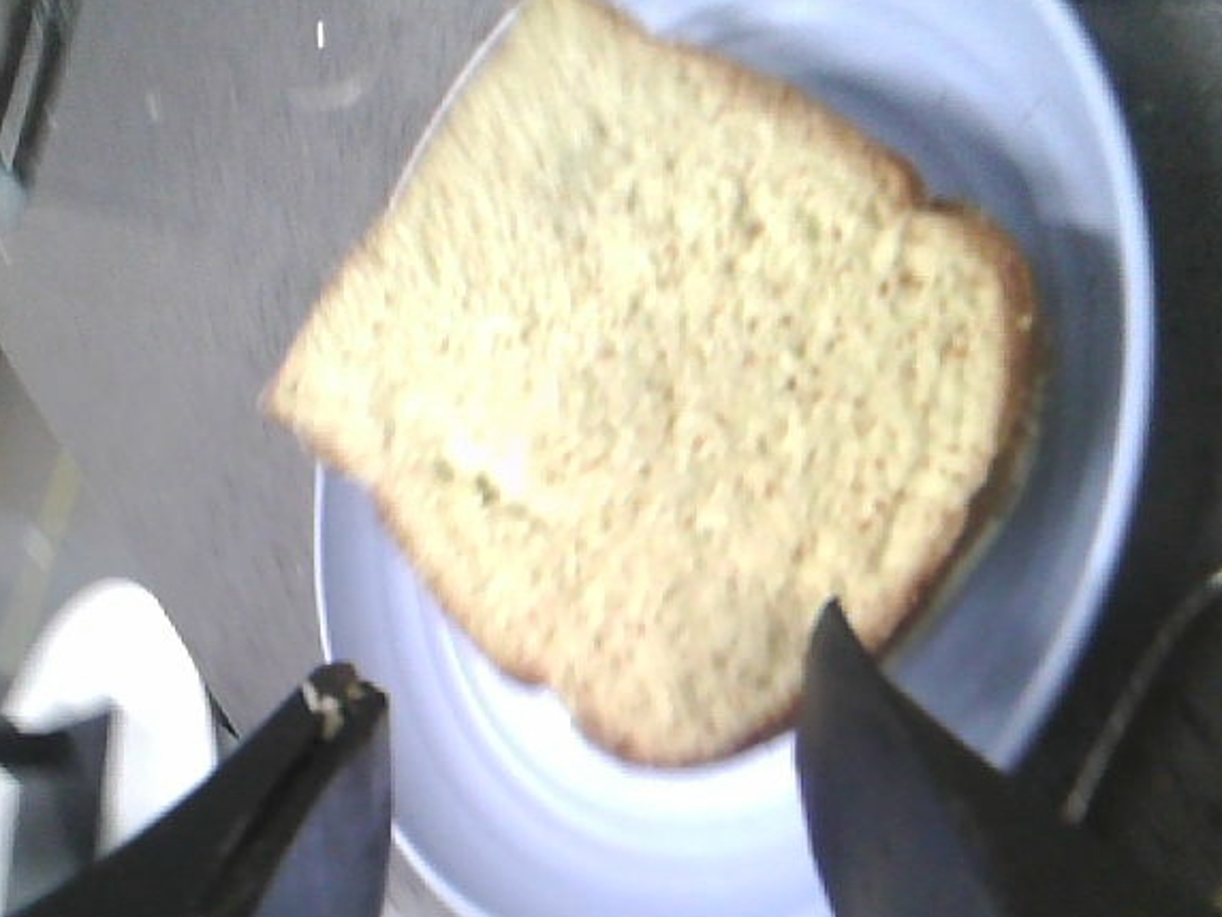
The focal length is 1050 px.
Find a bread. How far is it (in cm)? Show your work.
Position in the image: (663, 368)
Endpoints: (481, 646), (848, 125)
Size in pixels = √((848 - 481)² + (646 - 125)²) = 637 px
Physical size ≈ 10.1 cm
Depth = focal length · physical size / size in pixels = 1050 · 10.1 / 637 = 16.6 cm
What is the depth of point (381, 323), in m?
0.215
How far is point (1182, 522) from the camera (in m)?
0.155
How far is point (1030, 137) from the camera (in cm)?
16.9
